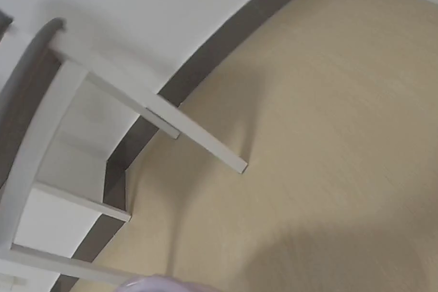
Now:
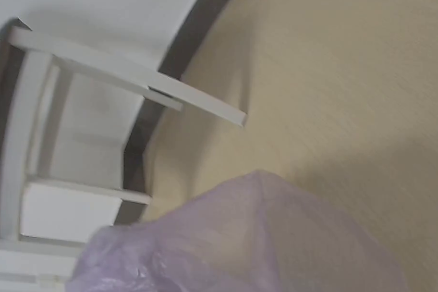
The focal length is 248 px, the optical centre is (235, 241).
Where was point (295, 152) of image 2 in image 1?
[290, 211]
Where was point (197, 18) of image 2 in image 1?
[208, 52]
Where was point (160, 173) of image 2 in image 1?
[144, 194]
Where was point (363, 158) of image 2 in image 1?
[348, 231]
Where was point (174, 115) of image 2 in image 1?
[166, 140]
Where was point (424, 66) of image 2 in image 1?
[409, 165]
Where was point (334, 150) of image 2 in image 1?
[325, 219]
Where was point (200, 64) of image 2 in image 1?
[201, 97]
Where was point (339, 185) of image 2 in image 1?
[326, 249]
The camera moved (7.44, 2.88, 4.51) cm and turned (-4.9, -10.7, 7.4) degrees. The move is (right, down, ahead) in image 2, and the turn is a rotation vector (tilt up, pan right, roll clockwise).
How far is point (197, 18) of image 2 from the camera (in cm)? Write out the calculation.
Same point in image 1: (208, 52)
Lens distortion: too large to triangulate
Depth by eye ≈ 61.8 cm
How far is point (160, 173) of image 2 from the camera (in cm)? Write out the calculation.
Same point in image 1: (144, 194)
Lens distortion: small
With the camera's turn undone = (144, 194) rotated by (4.9, 10.7, -7.4) degrees = (186, 184)
Parallax in x = 186 − 160 = 26 px
Pixels from centre = 186 − 235 = -49 px
Depth = (focal length × move right − pixels from centre × move ahead) ÷ parallax = (248 × 7.44 − (-49) × 4.51) ÷ 26 = (1845.12 − (-220.99)) ÷ 26 = 2066.11 ÷ 26 = 79.5 cm
